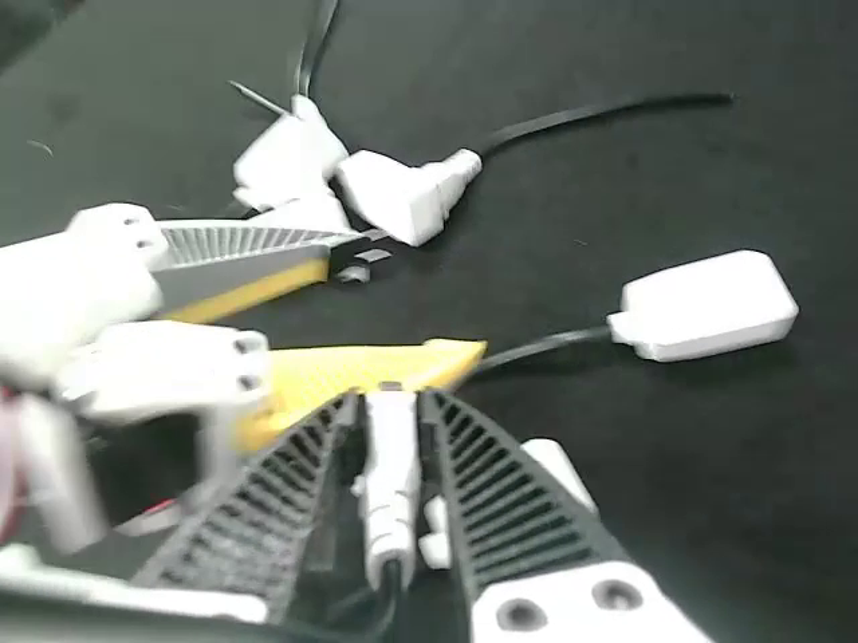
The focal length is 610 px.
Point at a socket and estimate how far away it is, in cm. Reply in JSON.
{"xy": [711, 306], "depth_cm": 21.9}
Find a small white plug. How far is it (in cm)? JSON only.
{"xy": [389, 490], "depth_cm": 11.3}
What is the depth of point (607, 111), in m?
0.293
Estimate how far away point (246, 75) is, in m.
0.387
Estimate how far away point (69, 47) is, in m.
0.466
